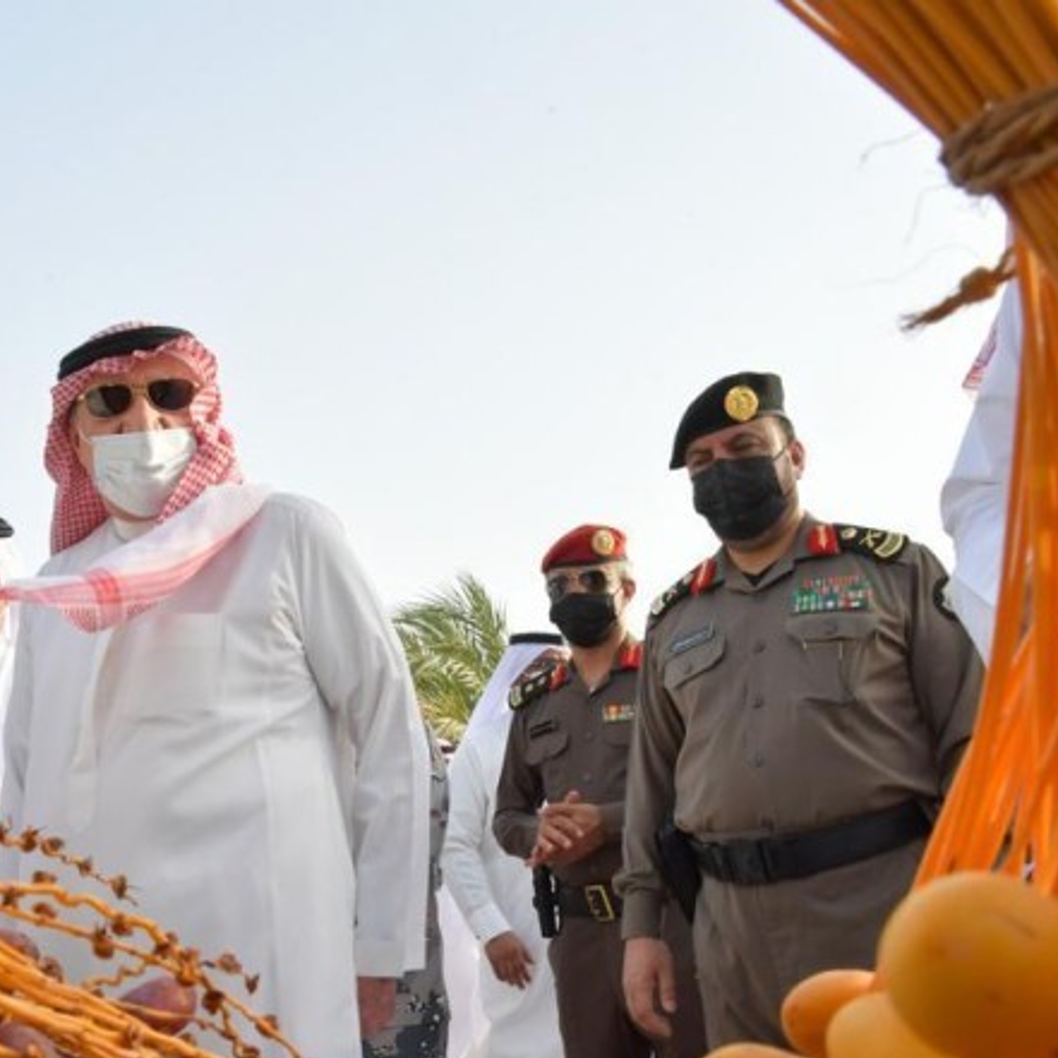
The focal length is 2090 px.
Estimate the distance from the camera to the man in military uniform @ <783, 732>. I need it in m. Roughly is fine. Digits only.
2.8
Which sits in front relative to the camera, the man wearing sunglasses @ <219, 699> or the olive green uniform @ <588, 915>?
man wearing sunglasses
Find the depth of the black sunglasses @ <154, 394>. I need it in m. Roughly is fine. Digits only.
3.0
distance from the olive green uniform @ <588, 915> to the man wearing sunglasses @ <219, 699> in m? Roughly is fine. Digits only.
1.1
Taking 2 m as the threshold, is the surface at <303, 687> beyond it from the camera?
yes
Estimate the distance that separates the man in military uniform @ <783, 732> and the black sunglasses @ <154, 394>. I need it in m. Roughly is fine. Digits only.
1.0
